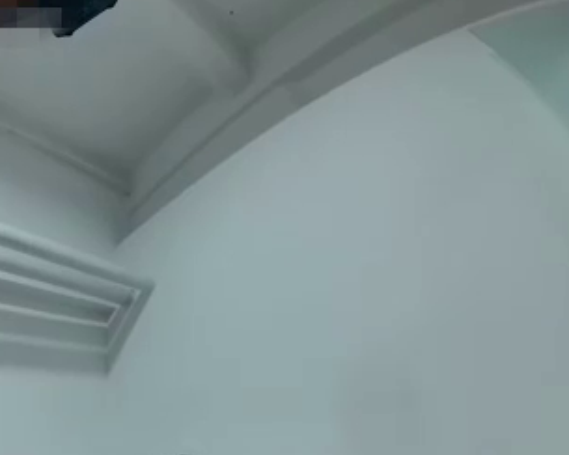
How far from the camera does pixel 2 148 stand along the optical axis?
4.327ft

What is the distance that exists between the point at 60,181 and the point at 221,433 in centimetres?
192.6

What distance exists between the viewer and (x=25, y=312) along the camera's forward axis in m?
1.002

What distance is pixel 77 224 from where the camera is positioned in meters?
1.568

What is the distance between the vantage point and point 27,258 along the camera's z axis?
91.3 cm

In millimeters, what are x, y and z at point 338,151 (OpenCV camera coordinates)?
(221, -306, 1238)

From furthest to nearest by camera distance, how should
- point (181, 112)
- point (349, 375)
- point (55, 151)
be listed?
point (181, 112) → point (55, 151) → point (349, 375)

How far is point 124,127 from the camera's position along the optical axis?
1.977 meters

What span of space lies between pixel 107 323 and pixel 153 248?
0.577 metres

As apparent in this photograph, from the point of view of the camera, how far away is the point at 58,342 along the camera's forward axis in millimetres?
1101

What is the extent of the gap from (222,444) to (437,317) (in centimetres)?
86.3

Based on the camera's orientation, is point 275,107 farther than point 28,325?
Yes

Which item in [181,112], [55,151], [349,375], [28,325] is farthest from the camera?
[181,112]

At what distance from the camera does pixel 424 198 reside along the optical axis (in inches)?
39.51

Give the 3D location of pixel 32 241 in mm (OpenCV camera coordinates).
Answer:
(-993, -17, 865)

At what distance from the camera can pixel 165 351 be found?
3.809ft

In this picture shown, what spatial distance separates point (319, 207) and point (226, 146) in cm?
94.9

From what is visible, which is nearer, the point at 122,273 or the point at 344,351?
the point at 344,351

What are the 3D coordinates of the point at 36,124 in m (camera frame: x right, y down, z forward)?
(-1.656, -0.906, 1.585)

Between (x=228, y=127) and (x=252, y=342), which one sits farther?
(x=228, y=127)

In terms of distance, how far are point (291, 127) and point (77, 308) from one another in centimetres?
152.8

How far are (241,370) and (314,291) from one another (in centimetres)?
40.2

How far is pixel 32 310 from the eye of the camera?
40.99 inches
